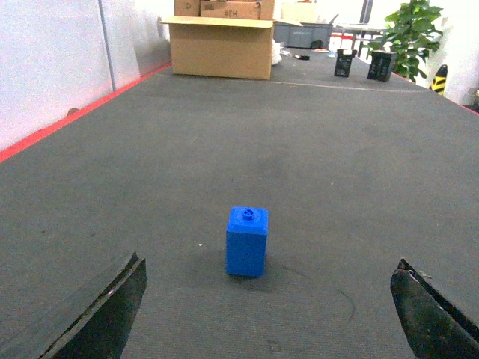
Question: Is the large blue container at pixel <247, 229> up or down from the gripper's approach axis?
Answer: down

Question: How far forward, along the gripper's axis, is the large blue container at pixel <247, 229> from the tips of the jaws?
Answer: 18.2 cm

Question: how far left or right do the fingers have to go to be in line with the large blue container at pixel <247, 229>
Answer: left 0.6 cm

